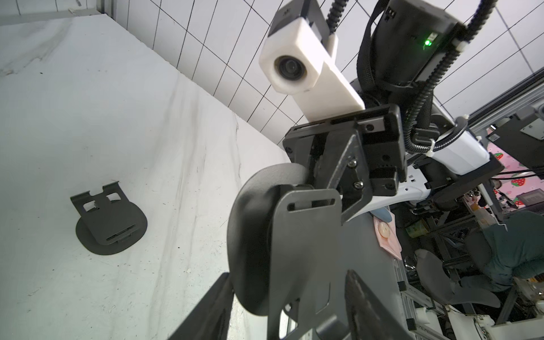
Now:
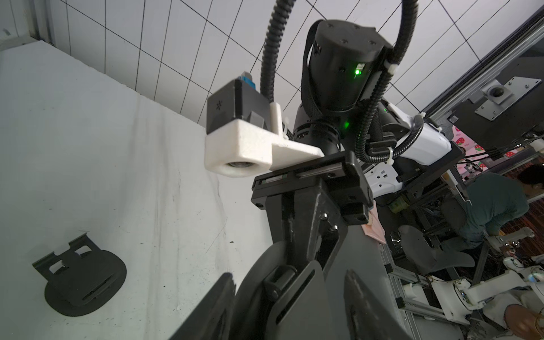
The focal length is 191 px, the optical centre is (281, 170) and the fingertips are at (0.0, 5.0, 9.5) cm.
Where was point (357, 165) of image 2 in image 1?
[400, 126]
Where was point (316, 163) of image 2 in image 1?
[356, 114]
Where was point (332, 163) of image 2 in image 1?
[373, 117]
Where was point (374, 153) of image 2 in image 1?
[417, 141]
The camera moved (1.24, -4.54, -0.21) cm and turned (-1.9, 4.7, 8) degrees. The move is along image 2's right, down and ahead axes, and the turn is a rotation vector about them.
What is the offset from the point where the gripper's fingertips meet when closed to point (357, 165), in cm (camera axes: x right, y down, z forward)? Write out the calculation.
Same point in image 1: (400, 126)
Lens distortion: small
Without the rotation = (400, 126) rotated by (1.9, -4.7, -8) degrees = (373, 107)
Shift in y = 107 - 165 = -58 px
Pixels from centre = 107 - 170 = -63 px
Depth = (focal length * move down - pixels from centre * move ahead) / shift = (191 * (-4.54) - (-63) * (-0.21)) / (-58) = (-867.14 - 13.23) / (-58) = -880.37 / (-58) = 15.2 cm
Right of the camera = (x - centre x) * depth / focal length = (357 - 281) * 15.2 / 191 = 6.0 cm
Down from the camera = (y - centre y) * depth / focal length = (165 - 170) * 15.2 / 191 = -0.4 cm
From the fingertips = (right, down, depth) - fingertips = (6.0, -0.4, 15.2) - (0.0, 5.0, 9.5) = (6.0, -5.4, 5.7) cm
Is that point where the fingertips would close? no
